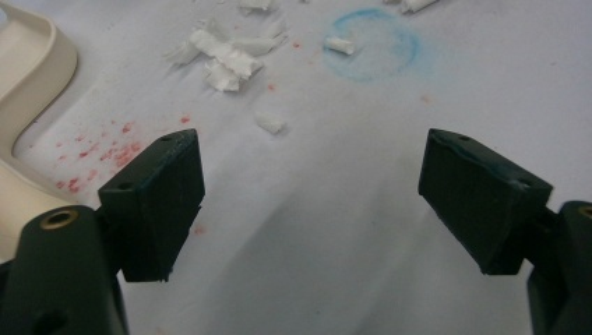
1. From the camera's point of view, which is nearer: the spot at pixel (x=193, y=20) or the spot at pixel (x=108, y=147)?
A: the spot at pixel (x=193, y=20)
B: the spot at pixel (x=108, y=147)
B
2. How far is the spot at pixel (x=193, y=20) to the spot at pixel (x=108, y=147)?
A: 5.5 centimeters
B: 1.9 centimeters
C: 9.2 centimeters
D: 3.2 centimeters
C
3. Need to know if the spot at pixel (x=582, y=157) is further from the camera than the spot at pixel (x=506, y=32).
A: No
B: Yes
A
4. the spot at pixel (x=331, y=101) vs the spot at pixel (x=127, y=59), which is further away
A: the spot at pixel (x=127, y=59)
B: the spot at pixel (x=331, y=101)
A
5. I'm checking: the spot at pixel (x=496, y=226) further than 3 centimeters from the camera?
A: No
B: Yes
B
